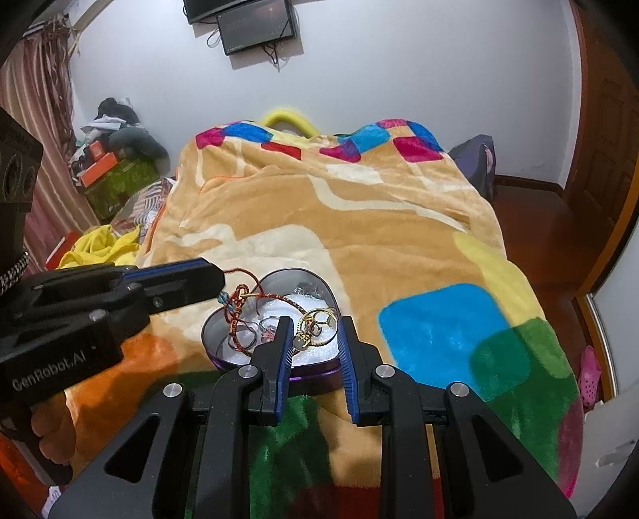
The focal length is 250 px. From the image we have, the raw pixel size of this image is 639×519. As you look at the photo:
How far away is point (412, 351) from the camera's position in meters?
0.153

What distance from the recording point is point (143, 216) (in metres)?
0.866

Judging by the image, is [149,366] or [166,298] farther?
[149,366]

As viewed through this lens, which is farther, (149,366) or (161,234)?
(161,234)

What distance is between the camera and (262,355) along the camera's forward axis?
3.56 inches

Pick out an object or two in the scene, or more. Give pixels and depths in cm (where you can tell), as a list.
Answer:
- orange patchwork blanket (359, 208): 28.2 cm
- woven bracelet (288, 300)
- heart-shaped purple tin (220, 320): 17.0 cm

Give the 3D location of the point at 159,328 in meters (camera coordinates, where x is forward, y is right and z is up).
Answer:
(0.200, -0.146, -0.063)

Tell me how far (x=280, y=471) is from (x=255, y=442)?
0.026m

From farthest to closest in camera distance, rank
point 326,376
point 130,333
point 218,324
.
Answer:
1. point 218,324
2. point 326,376
3. point 130,333

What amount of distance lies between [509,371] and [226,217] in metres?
0.344

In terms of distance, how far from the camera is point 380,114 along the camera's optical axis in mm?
1163

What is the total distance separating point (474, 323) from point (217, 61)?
1620 mm

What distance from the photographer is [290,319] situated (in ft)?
0.382

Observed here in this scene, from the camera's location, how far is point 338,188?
0.316 m

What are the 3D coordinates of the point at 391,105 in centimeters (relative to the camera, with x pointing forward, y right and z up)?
(111.2, 44.6, 87.8)

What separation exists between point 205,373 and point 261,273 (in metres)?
0.114

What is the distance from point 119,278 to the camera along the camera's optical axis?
0.360ft

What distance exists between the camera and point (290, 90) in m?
1.125
